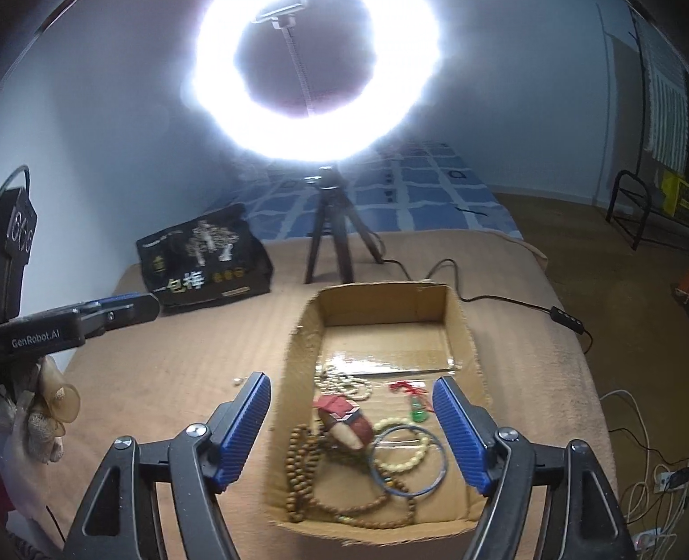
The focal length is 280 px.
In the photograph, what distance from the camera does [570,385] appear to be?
0.230 m

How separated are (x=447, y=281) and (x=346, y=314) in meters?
0.172

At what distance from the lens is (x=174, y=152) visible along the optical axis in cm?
77.9

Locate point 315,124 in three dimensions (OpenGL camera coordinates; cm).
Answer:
(-3.3, 17.6, -27.4)

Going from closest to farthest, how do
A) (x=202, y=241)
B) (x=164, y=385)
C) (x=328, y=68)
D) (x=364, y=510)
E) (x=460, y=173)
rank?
(x=364, y=510) → (x=328, y=68) → (x=164, y=385) → (x=202, y=241) → (x=460, y=173)

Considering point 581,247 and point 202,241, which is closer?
point 202,241

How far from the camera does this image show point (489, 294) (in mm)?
372

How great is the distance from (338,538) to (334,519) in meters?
0.062

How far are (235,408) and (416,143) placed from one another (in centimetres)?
148.5

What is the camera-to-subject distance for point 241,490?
0.205 m

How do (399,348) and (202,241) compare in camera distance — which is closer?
(399,348)

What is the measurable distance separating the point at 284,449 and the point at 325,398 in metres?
0.061

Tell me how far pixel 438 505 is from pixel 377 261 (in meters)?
0.379

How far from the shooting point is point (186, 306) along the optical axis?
0.464 meters

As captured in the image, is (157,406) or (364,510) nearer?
(364,510)

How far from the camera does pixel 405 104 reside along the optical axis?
0.231 metres

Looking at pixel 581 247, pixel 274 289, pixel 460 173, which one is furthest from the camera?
pixel 581 247

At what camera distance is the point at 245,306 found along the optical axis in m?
0.435

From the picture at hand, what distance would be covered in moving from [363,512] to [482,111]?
171.6cm

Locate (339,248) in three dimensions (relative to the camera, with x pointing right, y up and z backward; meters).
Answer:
(-0.006, 0.042, -0.359)

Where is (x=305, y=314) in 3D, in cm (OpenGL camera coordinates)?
(-4.5, -3.9, -31.1)

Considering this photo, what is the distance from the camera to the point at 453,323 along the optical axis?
297mm

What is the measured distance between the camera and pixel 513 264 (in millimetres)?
420
